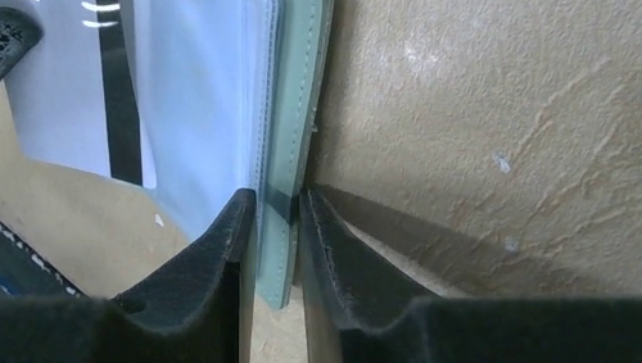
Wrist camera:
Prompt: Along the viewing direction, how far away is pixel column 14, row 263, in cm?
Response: 36.5

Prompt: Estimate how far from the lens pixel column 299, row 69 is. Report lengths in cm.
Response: 12.8

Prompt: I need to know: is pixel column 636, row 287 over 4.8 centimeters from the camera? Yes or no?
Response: yes

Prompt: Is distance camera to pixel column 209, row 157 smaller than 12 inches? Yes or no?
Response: yes

